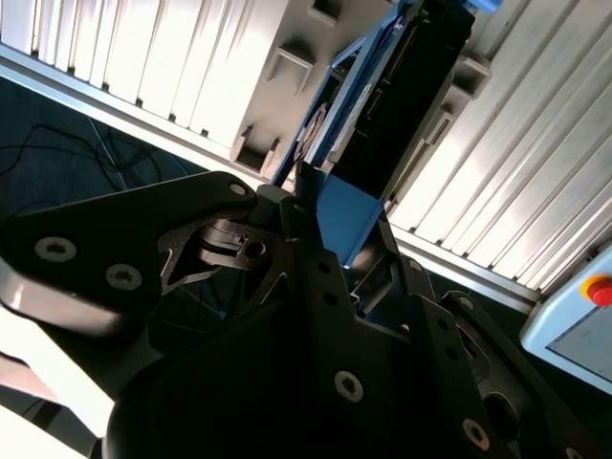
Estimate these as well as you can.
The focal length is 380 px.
Query: What distance separates the disk seen at (x=411, y=86) from the camera? (Unit: cm)
Result: 13.0 cm
Query: what is distance of the grey parts holder seen at (x=288, y=57) to the camera
(Unit: cm)
Result: 35.4 cm
Query: Depth check: which is nearer the camera, the spot at (x=186, y=239) or the spot at (x=87, y=324)?
Result: The spot at (x=87, y=324)
